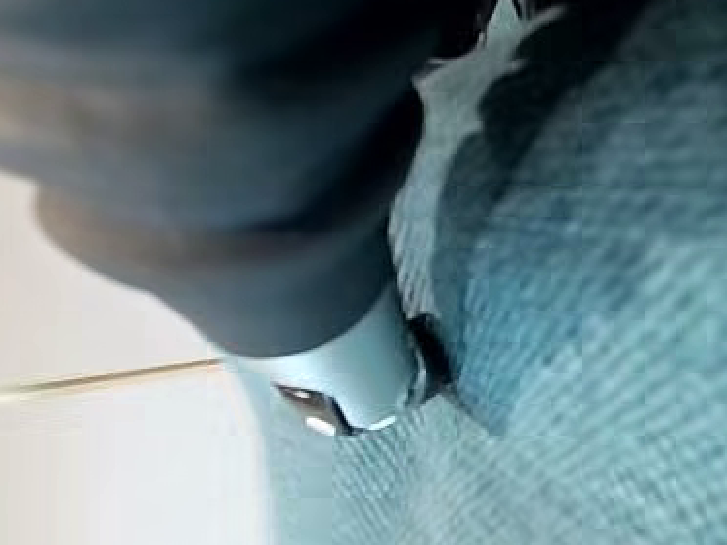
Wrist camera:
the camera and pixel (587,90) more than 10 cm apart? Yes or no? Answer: no
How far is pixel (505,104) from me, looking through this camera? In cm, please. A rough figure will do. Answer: Somewhere near 9 cm.
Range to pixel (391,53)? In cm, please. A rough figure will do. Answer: Maybe 6 cm.
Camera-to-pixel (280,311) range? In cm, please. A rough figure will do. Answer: Pixel (280,311) sits about 9 cm away.
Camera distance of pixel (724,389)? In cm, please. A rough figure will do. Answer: About 7 cm.
